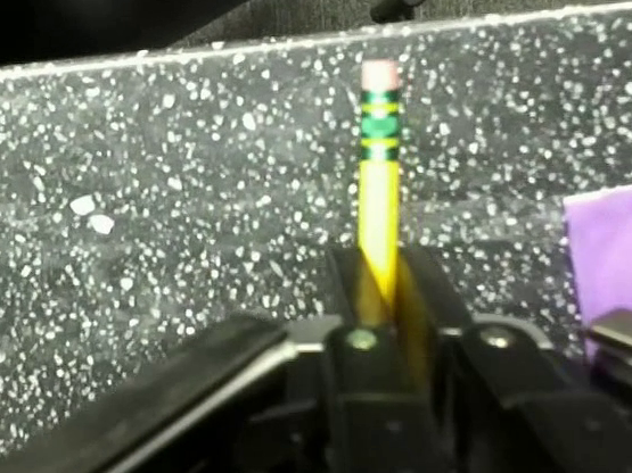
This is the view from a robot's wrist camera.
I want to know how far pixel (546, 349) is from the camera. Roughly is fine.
Around 0.13 m
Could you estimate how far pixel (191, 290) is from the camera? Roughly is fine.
Around 0.23 m
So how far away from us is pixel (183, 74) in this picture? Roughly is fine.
Around 0.22 m
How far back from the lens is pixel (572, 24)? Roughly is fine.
Around 0.22 m
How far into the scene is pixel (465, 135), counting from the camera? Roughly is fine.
Around 0.22 m
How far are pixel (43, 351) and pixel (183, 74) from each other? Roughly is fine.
Around 0.09 m
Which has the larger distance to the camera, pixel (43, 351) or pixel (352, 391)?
Pixel (43, 351)
